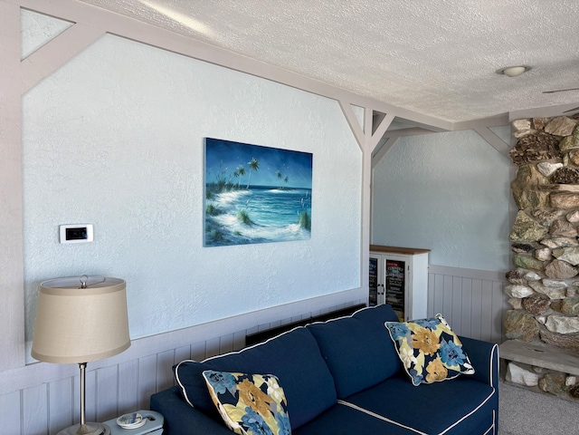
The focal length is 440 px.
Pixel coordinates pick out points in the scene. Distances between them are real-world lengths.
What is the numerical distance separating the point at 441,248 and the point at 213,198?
303 centimetres

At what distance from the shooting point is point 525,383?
3.72m

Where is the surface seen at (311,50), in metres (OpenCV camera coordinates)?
(0.13, -0.95, 2.54)

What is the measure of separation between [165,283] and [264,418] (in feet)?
2.98

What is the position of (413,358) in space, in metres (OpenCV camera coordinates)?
(0.75, 0.84, 2.66)

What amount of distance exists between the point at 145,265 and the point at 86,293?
63 centimetres

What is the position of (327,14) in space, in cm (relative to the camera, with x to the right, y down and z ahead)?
(18, -94, 207)

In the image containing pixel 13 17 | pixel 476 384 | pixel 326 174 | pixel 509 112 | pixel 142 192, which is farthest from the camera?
pixel 509 112

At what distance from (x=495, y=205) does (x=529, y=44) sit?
222 cm

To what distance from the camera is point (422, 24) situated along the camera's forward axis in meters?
2.16

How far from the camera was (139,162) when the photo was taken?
87.6 inches

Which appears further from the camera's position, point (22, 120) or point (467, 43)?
point (467, 43)

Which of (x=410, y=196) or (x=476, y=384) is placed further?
(x=410, y=196)

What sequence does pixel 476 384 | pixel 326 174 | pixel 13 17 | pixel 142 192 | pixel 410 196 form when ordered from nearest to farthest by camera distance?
pixel 13 17, pixel 142 192, pixel 476 384, pixel 326 174, pixel 410 196

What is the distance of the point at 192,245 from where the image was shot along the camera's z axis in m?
2.47

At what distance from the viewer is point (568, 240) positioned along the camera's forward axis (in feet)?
12.5

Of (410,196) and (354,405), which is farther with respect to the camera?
(410,196)

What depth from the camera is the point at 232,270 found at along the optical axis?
2.68 meters

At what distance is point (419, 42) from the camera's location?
7.84 ft

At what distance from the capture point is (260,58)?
2693 mm

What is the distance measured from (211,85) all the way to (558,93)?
2.70 m

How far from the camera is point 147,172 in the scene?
2.26 m

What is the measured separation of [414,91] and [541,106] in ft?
4.42
